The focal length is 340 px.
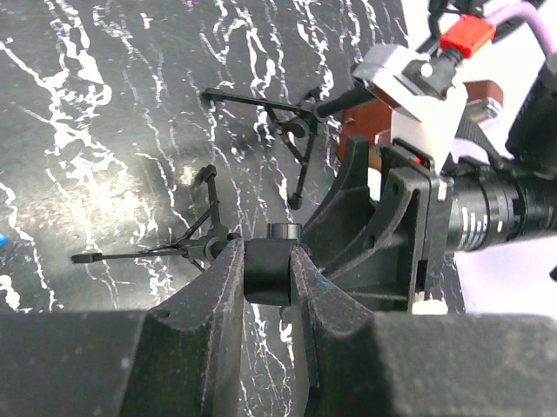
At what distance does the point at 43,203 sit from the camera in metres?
0.294

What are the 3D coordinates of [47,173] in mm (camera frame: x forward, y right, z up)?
(297, -198, 34)

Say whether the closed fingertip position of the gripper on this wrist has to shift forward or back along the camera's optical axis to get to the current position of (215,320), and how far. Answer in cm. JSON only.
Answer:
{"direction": "back", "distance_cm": 7.8}

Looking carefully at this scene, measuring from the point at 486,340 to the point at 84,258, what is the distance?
1.107ft

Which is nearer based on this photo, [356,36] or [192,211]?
[192,211]

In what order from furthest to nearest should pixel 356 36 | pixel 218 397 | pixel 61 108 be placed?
pixel 356 36 > pixel 61 108 > pixel 218 397

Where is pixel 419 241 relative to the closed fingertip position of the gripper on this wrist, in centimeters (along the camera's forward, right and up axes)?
(3.5, 8.2, 0.2)

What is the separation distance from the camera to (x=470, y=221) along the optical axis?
208mm

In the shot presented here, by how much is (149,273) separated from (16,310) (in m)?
0.111

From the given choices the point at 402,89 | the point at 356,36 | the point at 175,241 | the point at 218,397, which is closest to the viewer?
the point at 218,397

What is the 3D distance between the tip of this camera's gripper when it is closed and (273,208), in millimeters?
288

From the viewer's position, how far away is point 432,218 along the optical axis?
181 mm

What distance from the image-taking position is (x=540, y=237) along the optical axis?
8.76 inches

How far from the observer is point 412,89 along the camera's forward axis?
182 mm

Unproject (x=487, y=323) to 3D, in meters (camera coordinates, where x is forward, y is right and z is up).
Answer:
(0.034, 0.022, -0.011)

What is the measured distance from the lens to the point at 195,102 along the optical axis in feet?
1.256

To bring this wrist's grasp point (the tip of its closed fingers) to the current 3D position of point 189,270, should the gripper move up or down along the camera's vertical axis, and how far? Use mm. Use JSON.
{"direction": "down", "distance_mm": 46}

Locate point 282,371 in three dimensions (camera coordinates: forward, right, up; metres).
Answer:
(0.429, 0.013, -0.203)

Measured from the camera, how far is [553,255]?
587 millimetres

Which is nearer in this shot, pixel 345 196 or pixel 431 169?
pixel 431 169

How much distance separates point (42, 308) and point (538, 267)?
75.2 centimetres

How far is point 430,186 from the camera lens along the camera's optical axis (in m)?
0.173

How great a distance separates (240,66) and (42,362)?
0.436 metres

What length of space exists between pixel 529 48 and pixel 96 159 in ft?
2.152

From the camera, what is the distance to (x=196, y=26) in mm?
389

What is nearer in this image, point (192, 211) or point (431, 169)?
point (431, 169)

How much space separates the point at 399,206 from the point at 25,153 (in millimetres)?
303
